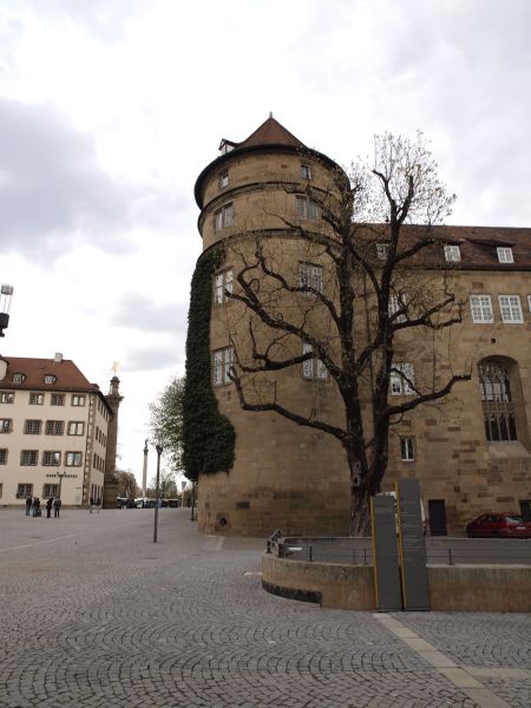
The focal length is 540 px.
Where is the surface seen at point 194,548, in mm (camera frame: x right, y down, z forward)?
(-2698, 7336, 20562)

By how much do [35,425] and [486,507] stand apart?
5263 cm

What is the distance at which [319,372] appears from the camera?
25344 mm

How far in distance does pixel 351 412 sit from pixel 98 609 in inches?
379

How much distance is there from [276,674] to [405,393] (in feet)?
77.3

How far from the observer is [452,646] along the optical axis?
24.1ft

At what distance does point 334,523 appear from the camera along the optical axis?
77.9 ft

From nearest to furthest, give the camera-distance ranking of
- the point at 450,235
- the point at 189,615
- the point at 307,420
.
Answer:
1. the point at 189,615
2. the point at 307,420
3. the point at 450,235

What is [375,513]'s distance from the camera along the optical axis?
10289 mm

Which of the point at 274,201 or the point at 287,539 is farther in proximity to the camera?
the point at 274,201

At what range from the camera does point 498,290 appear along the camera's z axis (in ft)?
100

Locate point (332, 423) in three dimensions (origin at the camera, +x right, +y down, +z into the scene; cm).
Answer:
(306, 317, 2497)

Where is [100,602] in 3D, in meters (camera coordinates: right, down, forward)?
(-3.05, 4.60, 10.07)

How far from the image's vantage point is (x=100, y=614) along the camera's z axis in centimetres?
905

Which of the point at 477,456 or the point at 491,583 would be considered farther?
the point at 477,456

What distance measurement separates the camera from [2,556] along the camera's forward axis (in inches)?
666

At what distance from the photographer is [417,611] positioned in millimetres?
9562

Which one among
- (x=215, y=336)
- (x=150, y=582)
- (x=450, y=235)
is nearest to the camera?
(x=150, y=582)

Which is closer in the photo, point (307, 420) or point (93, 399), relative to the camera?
point (307, 420)

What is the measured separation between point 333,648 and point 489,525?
795 inches

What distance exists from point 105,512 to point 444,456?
39.8m

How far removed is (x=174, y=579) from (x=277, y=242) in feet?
57.5

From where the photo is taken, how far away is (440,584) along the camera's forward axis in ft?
31.9
